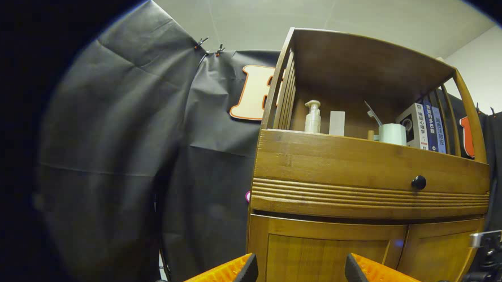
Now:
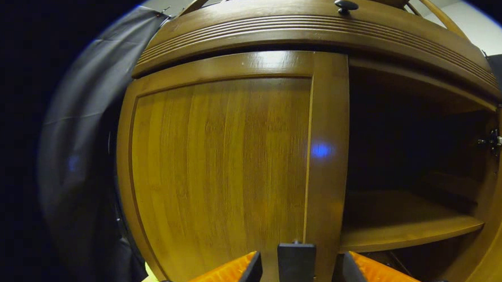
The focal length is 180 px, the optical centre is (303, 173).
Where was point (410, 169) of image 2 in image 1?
hidden
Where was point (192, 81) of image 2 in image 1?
[321, 236]
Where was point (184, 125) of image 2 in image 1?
[313, 259]
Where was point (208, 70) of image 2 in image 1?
[334, 232]
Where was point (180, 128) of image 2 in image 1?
[309, 260]
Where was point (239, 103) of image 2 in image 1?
[351, 252]
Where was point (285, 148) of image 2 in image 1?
hidden
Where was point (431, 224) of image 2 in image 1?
out of view
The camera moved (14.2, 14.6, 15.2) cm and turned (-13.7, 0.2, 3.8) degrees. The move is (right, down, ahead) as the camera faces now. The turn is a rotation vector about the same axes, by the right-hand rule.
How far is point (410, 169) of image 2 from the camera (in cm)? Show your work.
Same point in image 1: hidden, so can't triangulate
Depth by eye: about 44.0 cm
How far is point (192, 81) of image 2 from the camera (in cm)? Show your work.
Same point in image 1: (321, 236)
Lens distortion: too large to triangulate
Depth by eye: about 13.2 cm
